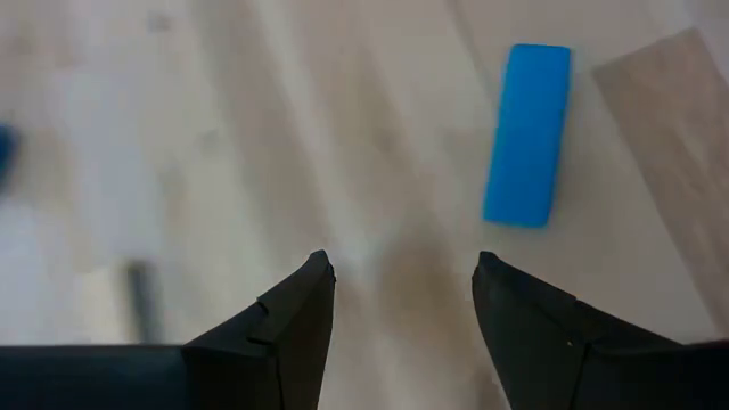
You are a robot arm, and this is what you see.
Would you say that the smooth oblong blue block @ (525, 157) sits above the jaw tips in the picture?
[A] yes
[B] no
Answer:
A
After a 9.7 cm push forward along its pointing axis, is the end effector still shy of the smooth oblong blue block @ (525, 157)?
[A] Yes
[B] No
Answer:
B
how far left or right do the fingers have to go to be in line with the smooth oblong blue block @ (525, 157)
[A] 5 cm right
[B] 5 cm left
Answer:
A
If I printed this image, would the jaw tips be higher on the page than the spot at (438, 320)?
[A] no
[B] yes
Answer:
B
